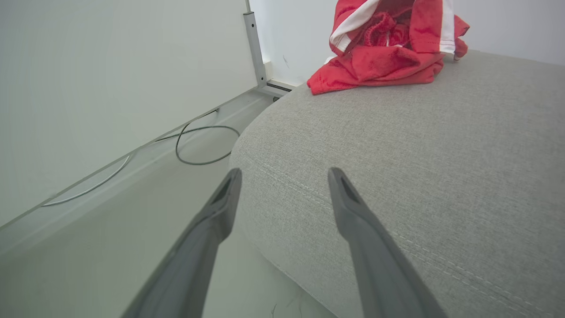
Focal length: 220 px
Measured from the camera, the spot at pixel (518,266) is 151 millimeters away.
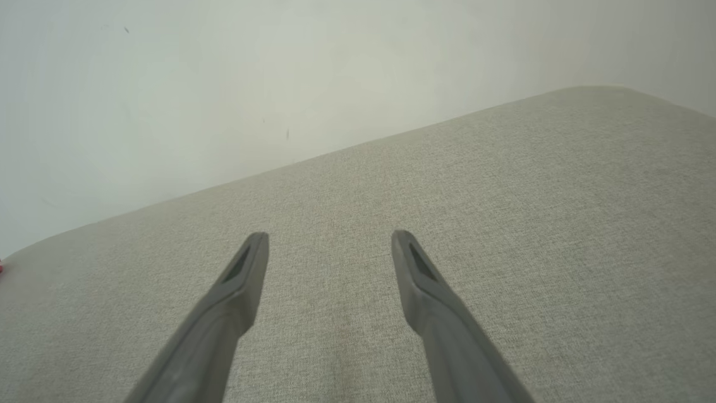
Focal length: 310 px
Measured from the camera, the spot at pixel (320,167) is 417 millimeters away.
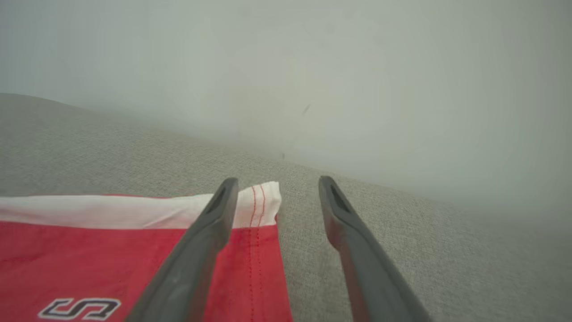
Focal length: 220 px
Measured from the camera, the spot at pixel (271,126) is 408 millimeters away.
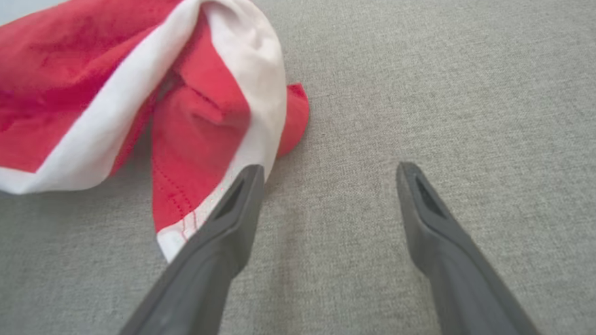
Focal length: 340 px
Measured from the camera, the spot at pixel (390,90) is 179 millimeters away.
